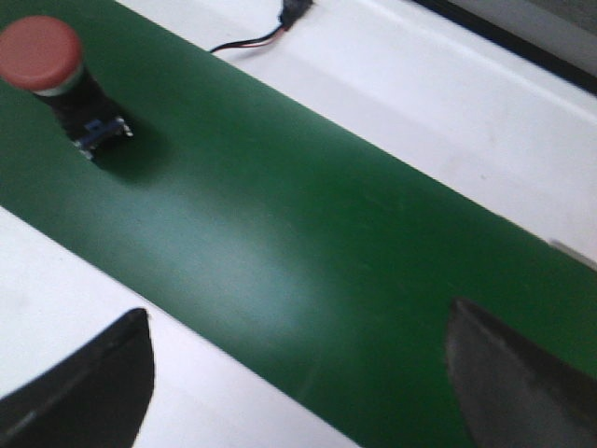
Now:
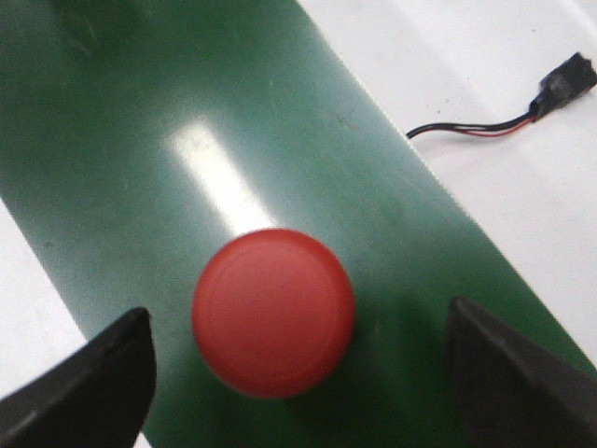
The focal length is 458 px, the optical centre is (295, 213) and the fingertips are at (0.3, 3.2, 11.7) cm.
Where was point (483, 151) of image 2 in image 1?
[265, 57]
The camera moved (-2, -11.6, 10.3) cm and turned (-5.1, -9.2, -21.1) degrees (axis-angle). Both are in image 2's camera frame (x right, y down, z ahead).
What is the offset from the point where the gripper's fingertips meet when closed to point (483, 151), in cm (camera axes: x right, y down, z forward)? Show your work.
Match in image 1: (265, 57)
Lens distortion: small
With the camera's turn undone = (265, 57) rotated by (5.1, 9.2, 21.1) degrees = (406, 22)
Shift in y = 22 - 151 = -129 px
Pixels from centre = 22 - 213 = -191 px
Depth = (focal length * move down - pixels from centre * move ahead) / shift = (458 * (-11.6) - (-191) * 10.3) / (-129) = (-5312.8 - (-1967.3)) / (-129) = -3345.5 / (-129) = 25.9 cm
Right of the camera = (x - centre x) * depth / focal length = (483 - 295) * 25.9 / 458 = 10.6 cm
Down from the camera = (y - centre y) * depth / focal length = (151 - 213) * 25.9 / 458 = -3.5 cm
From the fingertips = (right, down, depth) - fingertips = (10.6, -3.5, 25.9) - (0.3, 3.2, 11.7) = (10.3, -6.7, 14.2) cm
Would the fingertips close on that exact spot? no
